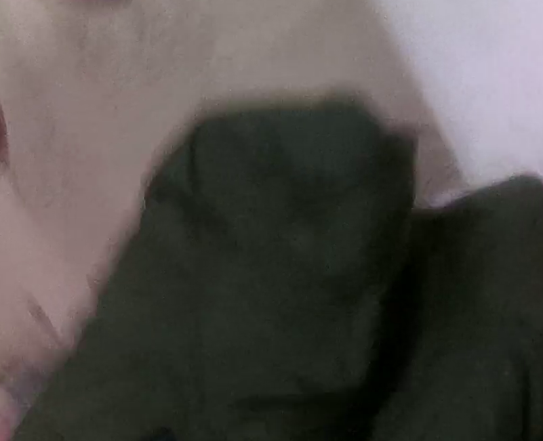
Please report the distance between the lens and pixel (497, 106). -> The camera is 370 millimetres from pixel (497, 106).
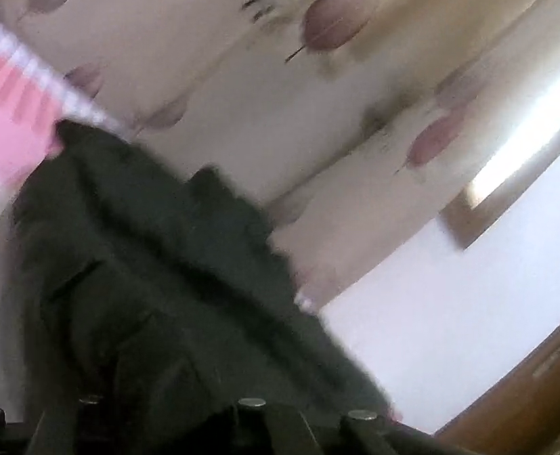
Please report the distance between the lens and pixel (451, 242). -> The camera is 987 millimetres from pixel (451, 242).
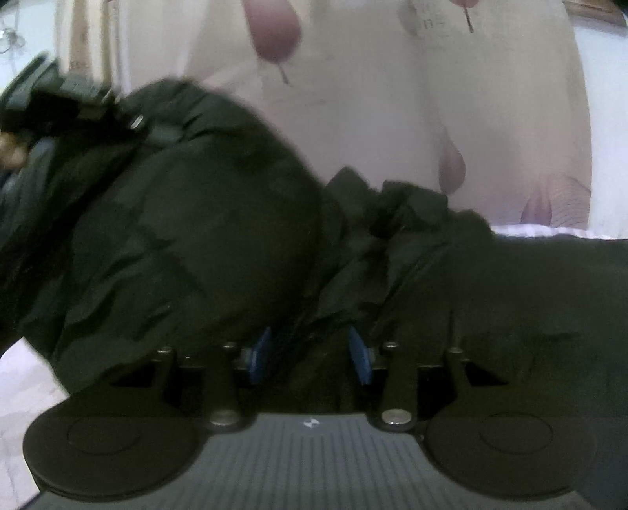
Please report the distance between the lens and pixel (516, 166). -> The camera is 297 millimetres from pixel (516, 166).
